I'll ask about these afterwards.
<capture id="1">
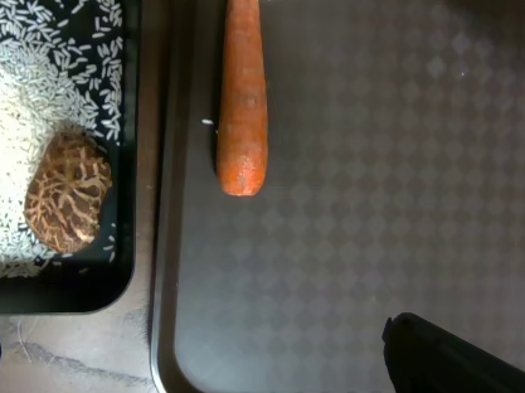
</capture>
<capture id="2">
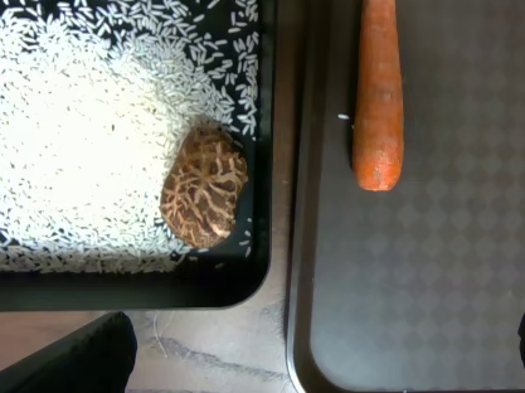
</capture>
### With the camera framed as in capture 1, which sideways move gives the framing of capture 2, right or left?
left

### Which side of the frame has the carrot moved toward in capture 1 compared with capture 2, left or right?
left

